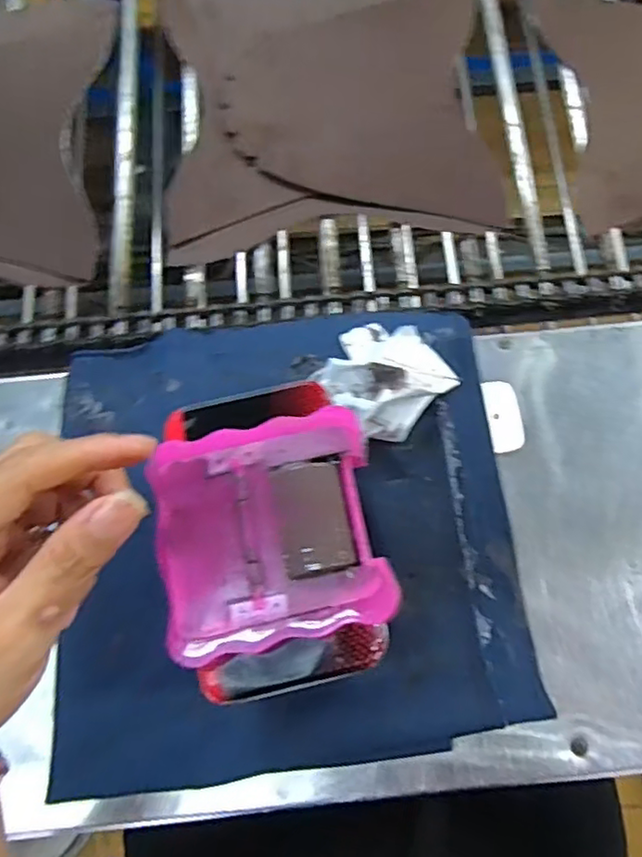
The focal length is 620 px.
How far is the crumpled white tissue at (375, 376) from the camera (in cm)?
43.8
